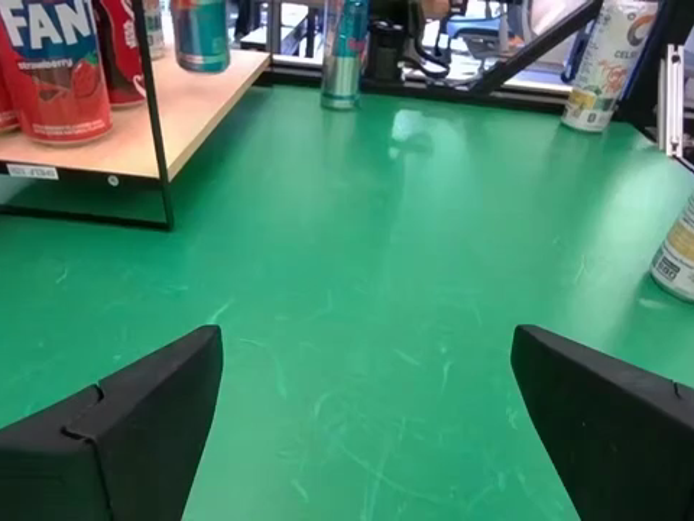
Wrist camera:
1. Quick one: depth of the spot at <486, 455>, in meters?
The depth is 0.233 m.
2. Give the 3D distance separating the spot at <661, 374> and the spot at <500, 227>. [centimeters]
Straight line: 17.2 cm.
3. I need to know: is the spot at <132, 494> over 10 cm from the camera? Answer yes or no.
no
